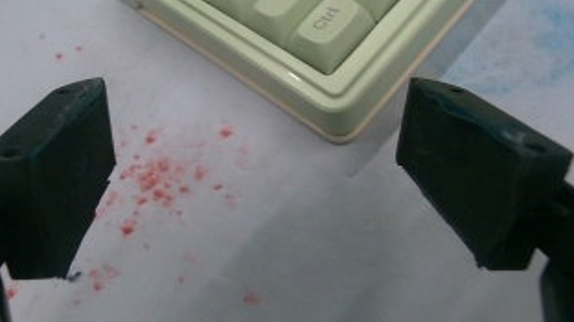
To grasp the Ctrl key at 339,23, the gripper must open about 2.2 centimeters.
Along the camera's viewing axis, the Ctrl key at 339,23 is 11.8 centimeters out.
